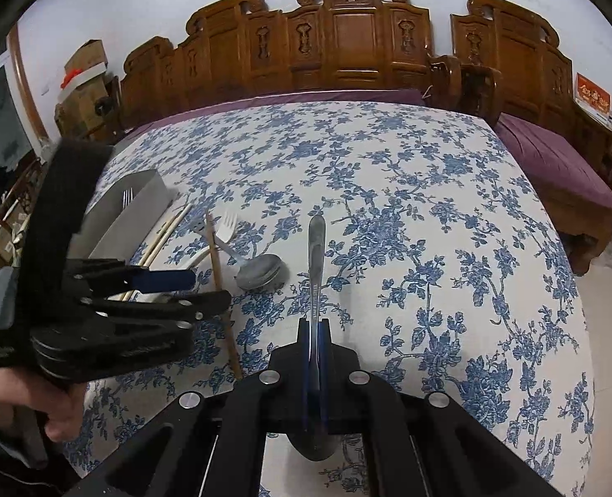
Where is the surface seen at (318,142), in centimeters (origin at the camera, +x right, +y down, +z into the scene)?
(2.0, -17.5, 39.6)

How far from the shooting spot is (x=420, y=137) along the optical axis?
380 millimetres

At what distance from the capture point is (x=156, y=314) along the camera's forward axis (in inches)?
4.64

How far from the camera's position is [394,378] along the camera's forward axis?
0.499 feet

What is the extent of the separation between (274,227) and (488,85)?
726 millimetres

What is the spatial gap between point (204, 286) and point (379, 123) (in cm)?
41.3

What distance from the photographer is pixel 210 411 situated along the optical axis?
0.218 ft

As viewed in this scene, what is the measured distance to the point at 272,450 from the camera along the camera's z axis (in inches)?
5.08

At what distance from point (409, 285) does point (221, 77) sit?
150.1 cm

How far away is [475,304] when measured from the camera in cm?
17.6

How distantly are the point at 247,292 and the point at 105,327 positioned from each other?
0.463 feet

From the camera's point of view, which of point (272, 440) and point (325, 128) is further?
point (325, 128)

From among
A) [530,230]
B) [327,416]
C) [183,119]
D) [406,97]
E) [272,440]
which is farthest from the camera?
[183,119]

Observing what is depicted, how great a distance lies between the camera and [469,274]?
19.6 centimetres

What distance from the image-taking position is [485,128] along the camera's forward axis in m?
0.41

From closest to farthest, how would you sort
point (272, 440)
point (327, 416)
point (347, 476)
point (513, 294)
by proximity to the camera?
point (327, 416)
point (347, 476)
point (272, 440)
point (513, 294)

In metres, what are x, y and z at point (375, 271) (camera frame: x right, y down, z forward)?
(0.060, 0.020, 0.214)

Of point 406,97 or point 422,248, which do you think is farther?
point 406,97

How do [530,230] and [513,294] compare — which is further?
[530,230]

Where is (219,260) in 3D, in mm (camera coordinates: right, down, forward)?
(-88, 11, 250)

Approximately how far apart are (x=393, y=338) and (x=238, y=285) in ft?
0.44

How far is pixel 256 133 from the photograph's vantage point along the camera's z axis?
46.8cm

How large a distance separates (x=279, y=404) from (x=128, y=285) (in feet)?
0.51
